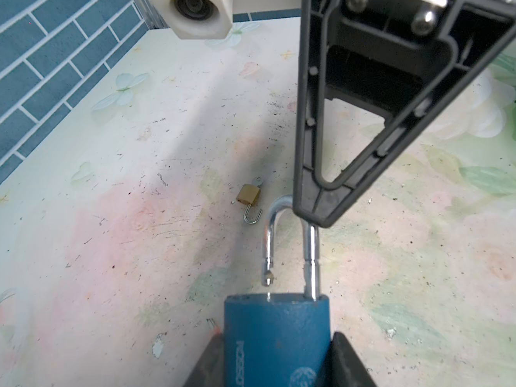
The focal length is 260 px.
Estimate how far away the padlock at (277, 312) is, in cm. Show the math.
Actual size ≈ 3.7 cm
Edges: (224, 312), (329, 312)
Size in pixels = 329 − 224 = 105 px
Depth = focal length × actual size / size in pixels = 260 × 3.7 / 105 = 9.2 cm
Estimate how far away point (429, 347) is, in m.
0.188
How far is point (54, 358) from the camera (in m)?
0.246
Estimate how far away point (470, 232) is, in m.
0.224
